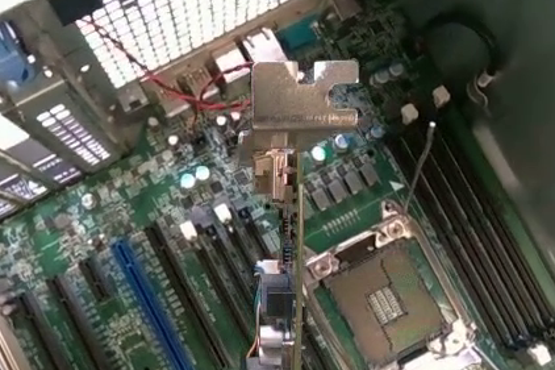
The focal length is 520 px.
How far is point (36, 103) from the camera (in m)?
0.191
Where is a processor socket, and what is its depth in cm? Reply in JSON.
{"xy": [386, 311], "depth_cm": 28.8}
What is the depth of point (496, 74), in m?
0.258
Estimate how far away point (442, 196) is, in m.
0.290
